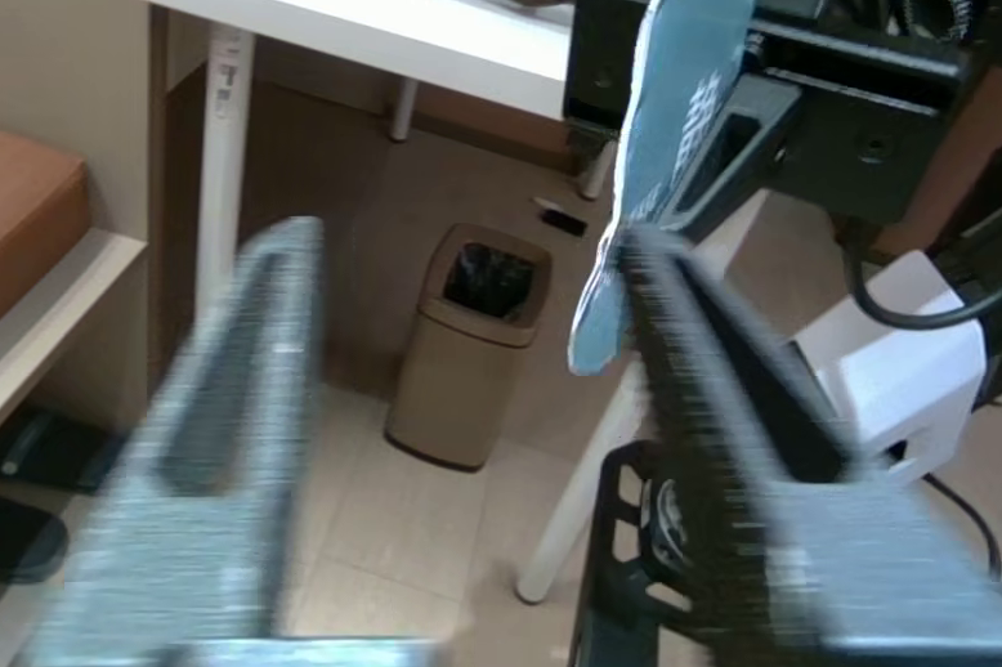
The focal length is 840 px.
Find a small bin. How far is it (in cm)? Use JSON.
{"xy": [500, 328], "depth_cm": 106.0}
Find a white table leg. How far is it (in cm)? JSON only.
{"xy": [231, 39], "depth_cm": 72.0}
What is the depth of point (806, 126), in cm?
23.6
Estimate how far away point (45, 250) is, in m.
0.76
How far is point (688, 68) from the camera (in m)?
0.18
